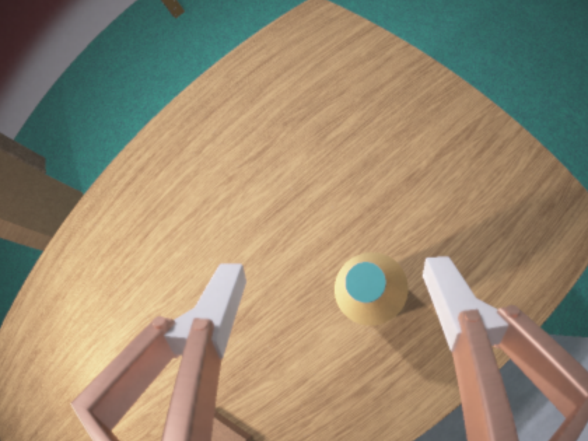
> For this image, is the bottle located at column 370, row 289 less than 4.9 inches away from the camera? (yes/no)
No
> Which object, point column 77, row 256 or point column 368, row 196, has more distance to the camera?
Point column 77, row 256
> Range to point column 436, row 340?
Around 14.4 inches
